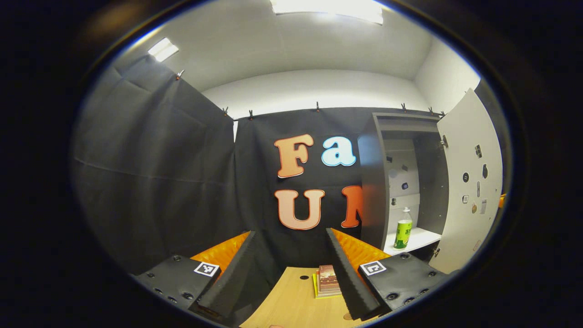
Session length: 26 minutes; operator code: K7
Camera distance of the spot at (x=356, y=115)?
Roughly 100.4 centimetres.

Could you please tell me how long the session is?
26 minutes.

Which is nearer to us in this shot, the spot at (x=272, y=115) or the green label seen at (x=403, y=230)?
The green label seen at (x=403, y=230).

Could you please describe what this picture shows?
A fisheye view past two gripper fingers shows a room with black curtains, large colourful letters, an open cabinet holding a bottle, and a wooden surface with books on it.

What depth would a depth sensor at the camera report for the grey cabinet seen at (x=371, y=182)?
Roughly 59.9 centimetres.

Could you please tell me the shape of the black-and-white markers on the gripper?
They are square.

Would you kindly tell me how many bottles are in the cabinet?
One bottle.

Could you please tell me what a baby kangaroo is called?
A baby kangaroo is called a joey.

Depth of the spot at (x=319, y=150) from the viewer?
Roughly 101.0 centimetres.

